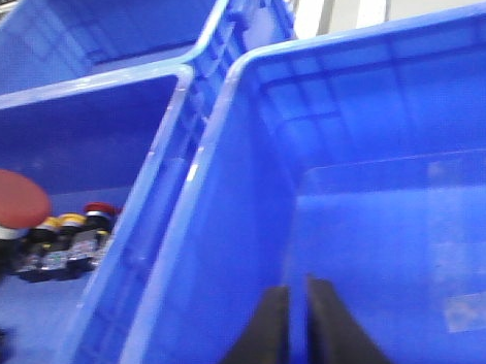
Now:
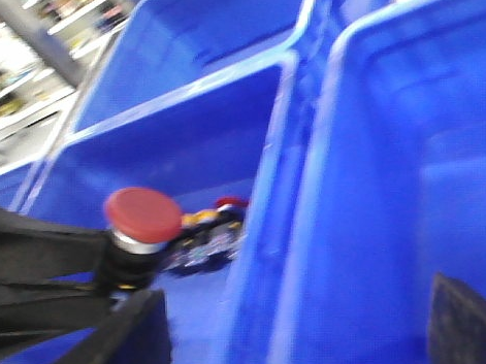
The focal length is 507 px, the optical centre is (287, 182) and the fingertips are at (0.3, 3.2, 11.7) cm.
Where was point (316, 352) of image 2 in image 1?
[169, 359]
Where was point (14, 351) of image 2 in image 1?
out of view
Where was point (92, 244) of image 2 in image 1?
out of view
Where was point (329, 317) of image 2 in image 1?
[187, 325]
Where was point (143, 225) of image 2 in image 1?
[6, 208]
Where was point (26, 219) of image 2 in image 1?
out of view
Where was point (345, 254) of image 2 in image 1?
[212, 269]
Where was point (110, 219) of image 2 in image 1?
out of view
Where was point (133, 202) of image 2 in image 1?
out of view
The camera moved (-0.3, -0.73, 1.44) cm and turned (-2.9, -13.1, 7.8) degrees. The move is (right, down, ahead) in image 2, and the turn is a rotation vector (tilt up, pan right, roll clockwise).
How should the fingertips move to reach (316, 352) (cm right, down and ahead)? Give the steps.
In image 1: (169, 359)
Lens distortion: small
With the camera's turn undone = (169, 359) rotated by (2.9, 13.1, -7.8) degrees = (310, 333)
Parallax in y = 333 − 352 = -19 px
Pixels from centre = 333 − 182 = 151 px
Depth = (focal length × move down − pixels from centre × move ahead) / parallax = (507 × (-0.73) − 151 × 1.44) / (-19) = (-370.11 − 217.44) / (-19) = -587.55 / (-19) = 30.9 cm
Right of the camera = (x − centre x) × depth / focal length = (316 − 287) × 30.9 / 507 = 1.8 cm
Down from the camera = (y − centre y) × depth / focal length = (352 − 182) × 30.9 / 507 = 10.4 cm
From the fingertips = (right, down, depth) − fingertips = (1.8, 10.4, 30.9) − (0.3, 3.2, 11.7) = (1.5, 7.2, 19.2) cm
Between the fingers? no
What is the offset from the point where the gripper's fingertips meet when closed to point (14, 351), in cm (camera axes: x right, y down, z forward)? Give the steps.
In image 1: out of view, so can't triangulate
Depth by eye ≈ 24.5 cm
Right of the camera ≈ -13.0 cm
Down from the camera ≈ 8.1 cm
From the fingertips = (right, down, depth) − fingertips = (-13.0, 8.1, 24.5) − (0.3, 3.2, 11.7) = (-13.3, 4.9, 12.8) cm
Between the fingers? no
